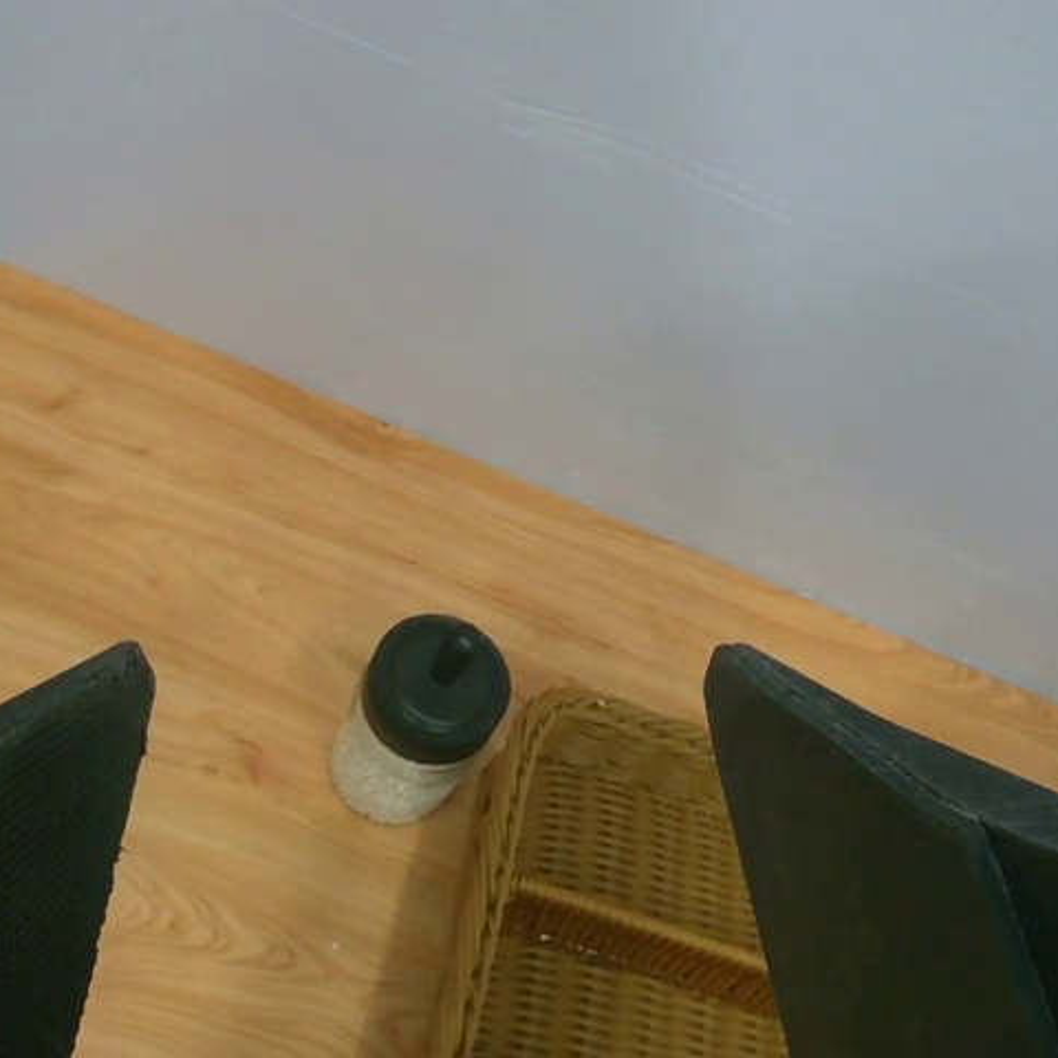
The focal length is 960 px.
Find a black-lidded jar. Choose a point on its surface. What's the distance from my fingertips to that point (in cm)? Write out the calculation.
Where the fingertips would meet: at (433, 657), depth ≈ 14.9 cm
Black-lidded jar: at (437, 682), depth ≈ 40.0 cm
Forward = object depth - fingertip depth = 40.0 - 14.9 = 25.1 cm
Right of the fingertips ≈ 0.1 cm
Down from the fingertips ≈ 4.2 cm
Distance = √(forward² + right² + down²) = √(25.1² + 0.1² + 4.2²) = 25.4 cm
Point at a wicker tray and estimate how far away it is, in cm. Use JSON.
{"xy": [605, 964], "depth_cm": 45.6}
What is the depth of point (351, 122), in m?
0.464
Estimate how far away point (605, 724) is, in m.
0.472
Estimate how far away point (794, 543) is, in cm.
59.0
